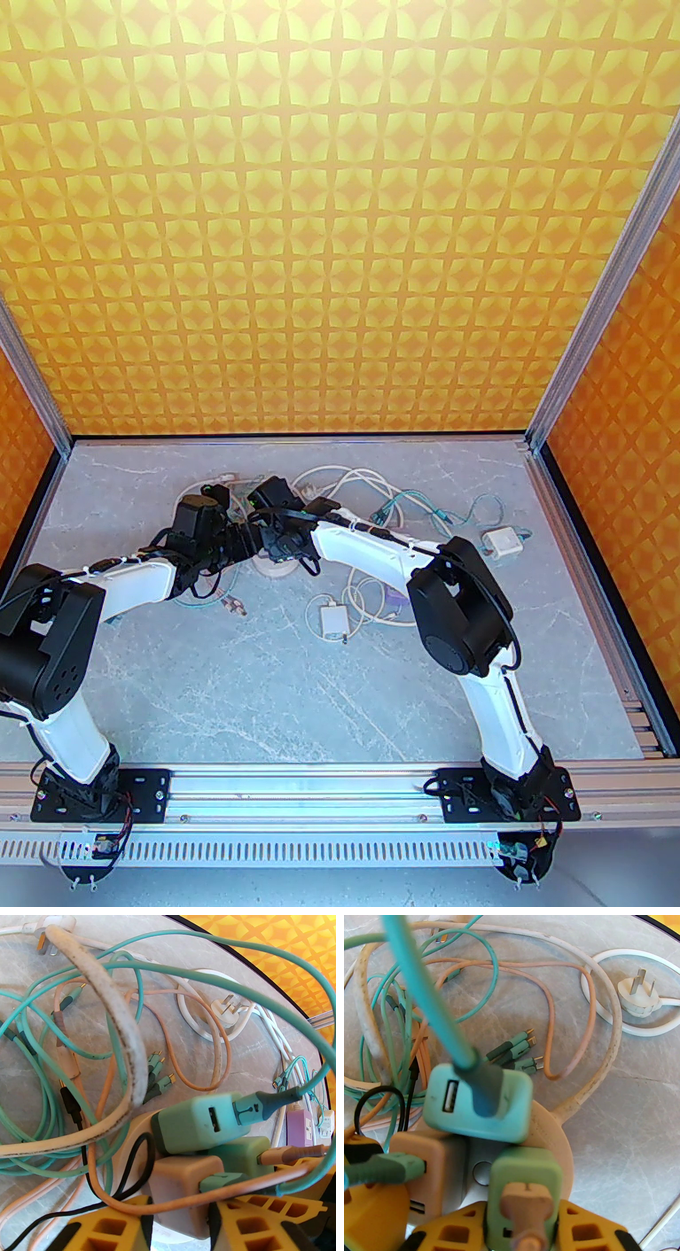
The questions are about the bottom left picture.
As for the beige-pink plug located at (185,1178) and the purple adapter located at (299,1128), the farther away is the purple adapter.
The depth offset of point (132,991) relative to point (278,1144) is -10 centimeters.
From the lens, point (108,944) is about 18 centimeters away.
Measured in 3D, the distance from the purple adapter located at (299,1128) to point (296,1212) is 25 centimeters.
